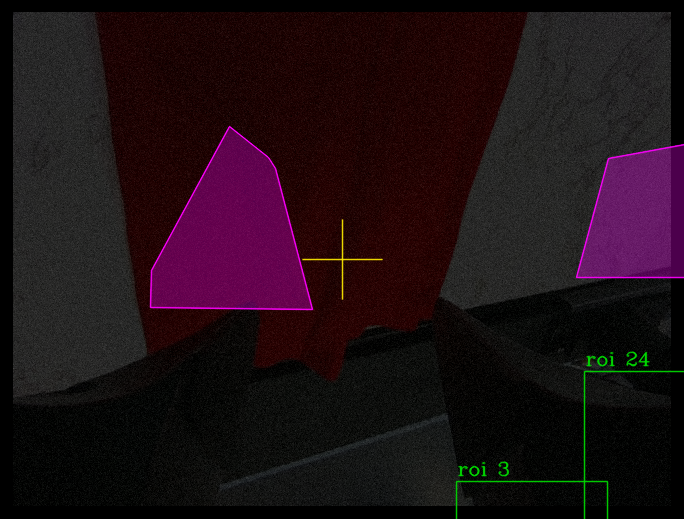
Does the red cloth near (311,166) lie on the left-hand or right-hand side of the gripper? left
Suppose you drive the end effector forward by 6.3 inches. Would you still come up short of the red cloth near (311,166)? no
